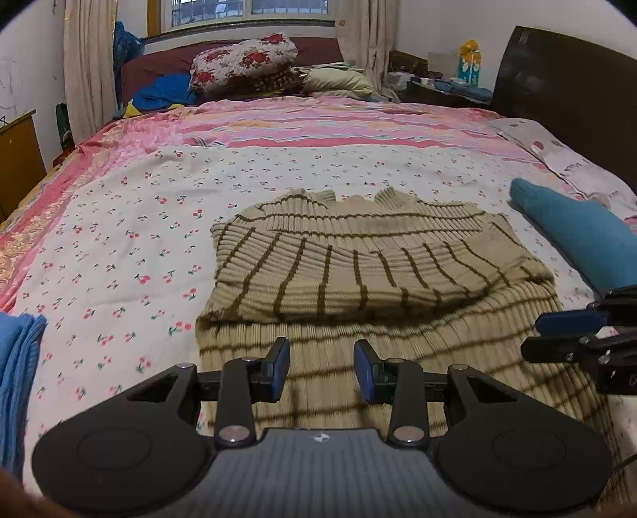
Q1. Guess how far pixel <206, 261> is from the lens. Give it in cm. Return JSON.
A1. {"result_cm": 28.8}

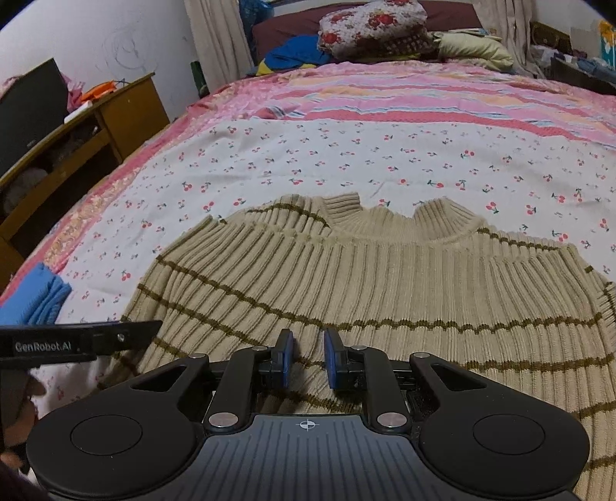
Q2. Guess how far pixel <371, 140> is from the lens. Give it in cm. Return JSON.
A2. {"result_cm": 38.2}

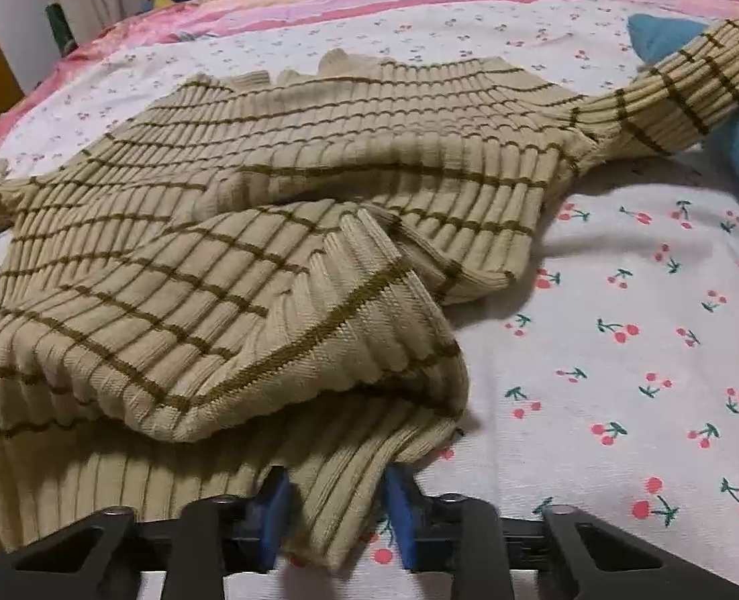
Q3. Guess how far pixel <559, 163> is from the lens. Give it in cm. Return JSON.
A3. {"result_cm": 23.4}

